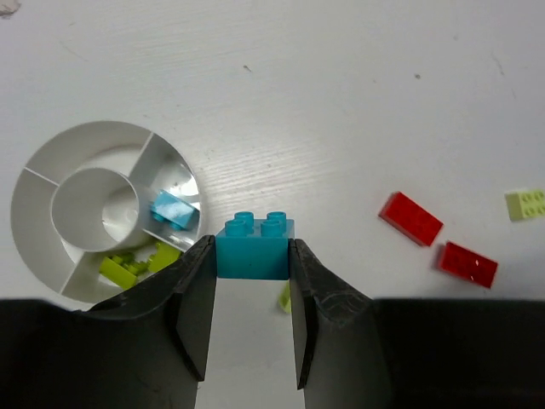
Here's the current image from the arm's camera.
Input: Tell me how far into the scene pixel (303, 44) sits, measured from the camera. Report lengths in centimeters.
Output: Around 39 cm.
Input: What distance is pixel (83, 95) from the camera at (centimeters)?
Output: It's 36 cm away.
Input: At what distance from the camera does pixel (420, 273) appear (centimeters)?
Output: I'd say 38 cm.
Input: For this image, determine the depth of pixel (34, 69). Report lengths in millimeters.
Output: I'd say 357 mm.
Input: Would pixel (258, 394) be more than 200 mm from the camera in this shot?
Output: Yes
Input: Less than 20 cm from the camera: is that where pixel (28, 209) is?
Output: No
